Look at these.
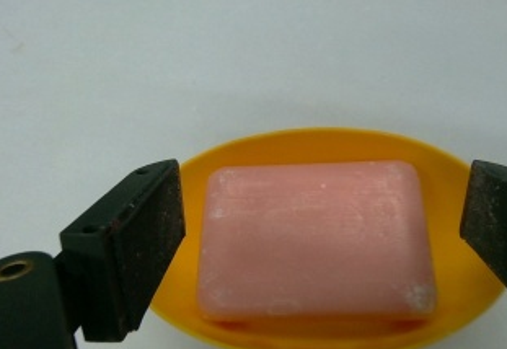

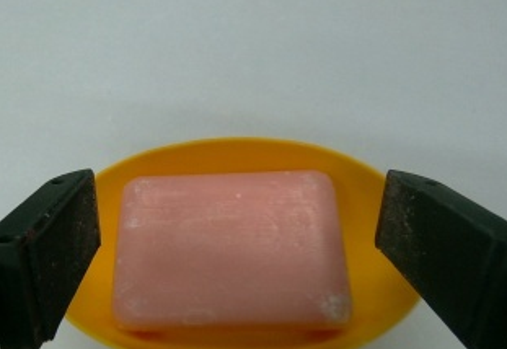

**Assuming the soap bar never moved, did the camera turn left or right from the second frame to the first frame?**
left

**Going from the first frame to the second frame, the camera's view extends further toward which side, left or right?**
right

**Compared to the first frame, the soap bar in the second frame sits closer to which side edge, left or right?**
left

